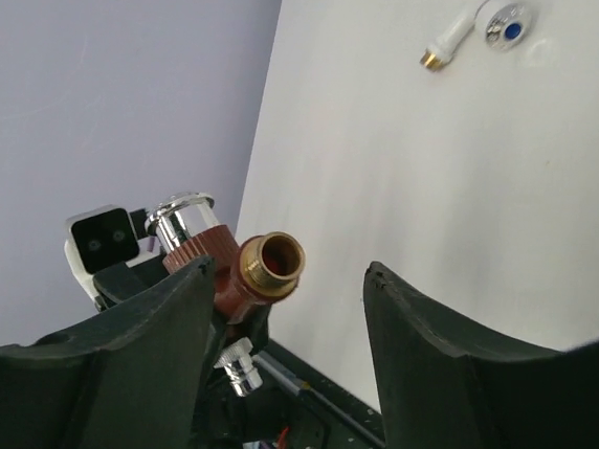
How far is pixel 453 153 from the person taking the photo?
38.7 cm

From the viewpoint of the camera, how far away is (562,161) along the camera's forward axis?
0.306 m

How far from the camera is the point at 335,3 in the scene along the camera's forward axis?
1.957 feet

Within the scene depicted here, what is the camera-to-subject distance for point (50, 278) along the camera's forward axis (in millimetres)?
647

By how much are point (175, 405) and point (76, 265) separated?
0.222 meters

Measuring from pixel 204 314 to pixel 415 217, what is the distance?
31.9 cm

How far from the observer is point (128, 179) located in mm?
695

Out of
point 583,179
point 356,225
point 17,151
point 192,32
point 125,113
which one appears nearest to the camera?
point 583,179

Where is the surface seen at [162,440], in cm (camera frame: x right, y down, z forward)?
(-3.1, 4.9, 9.3)

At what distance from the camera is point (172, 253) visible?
0.199 meters

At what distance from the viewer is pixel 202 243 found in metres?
0.194

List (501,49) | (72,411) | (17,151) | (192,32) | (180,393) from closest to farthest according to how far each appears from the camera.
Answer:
(72,411) → (180,393) → (501,49) → (17,151) → (192,32)

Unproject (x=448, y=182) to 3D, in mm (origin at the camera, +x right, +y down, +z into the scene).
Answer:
(140, -40, 387)

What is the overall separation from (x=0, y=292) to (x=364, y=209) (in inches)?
22.05

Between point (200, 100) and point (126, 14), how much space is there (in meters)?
0.180

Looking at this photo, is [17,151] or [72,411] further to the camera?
[17,151]

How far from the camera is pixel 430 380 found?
0.077 meters

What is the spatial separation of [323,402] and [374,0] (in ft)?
1.654

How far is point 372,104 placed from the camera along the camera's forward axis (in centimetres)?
49.5

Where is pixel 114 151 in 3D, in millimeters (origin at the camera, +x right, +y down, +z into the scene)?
(-309, -123, 677)

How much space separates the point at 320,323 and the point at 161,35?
55.4cm

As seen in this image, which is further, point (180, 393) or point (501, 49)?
point (501, 49)

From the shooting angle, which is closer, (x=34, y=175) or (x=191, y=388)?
(x=191, y=388)
